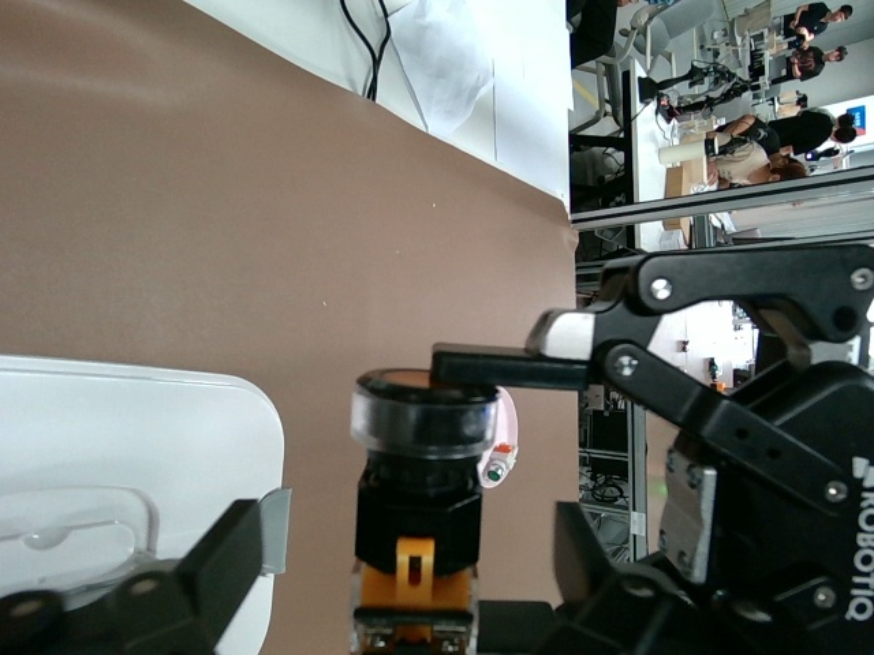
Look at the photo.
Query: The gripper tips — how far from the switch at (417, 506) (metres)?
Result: 0.051 metres
